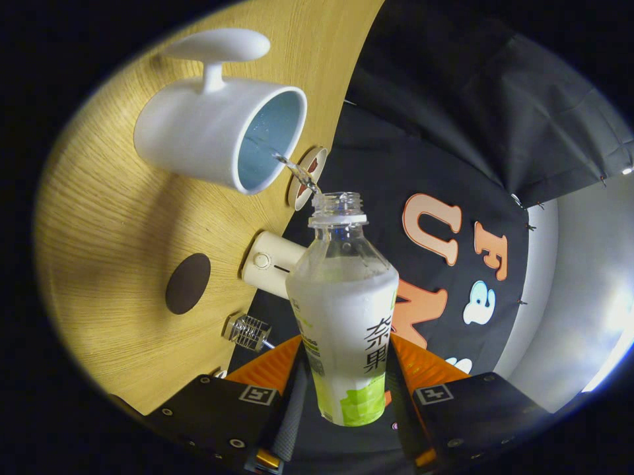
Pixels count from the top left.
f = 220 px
Prompt: Give the pixel coordinates of the dark brown round coaster.
Response: [187, 284]

Prompt: Find the white cup. Give the pixel, then the depth in cm.
Response: [218, 132], 7 centimeters

Prompt: How far back from the lens is the point at [528, 223]? No need to be exact. Tell me briefly.
Response: Roughly 90 centimeters.

Prompt: How far away from the viewer does the point at [428, 126] sit? No need to be exact. Tell me briefly.
Response: The camera is 77 centimeters from the point at [428, 126].

